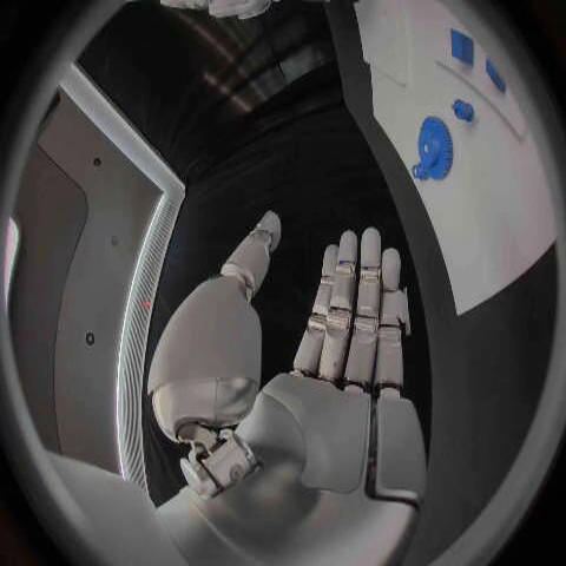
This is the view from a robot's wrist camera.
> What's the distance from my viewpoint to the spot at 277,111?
Approximately 1.06 metres
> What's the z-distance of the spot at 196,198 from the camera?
Approximately 1.32 metres
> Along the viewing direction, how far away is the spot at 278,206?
Approximately 0.80 metres
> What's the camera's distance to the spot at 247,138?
Approximately 1.17 metres
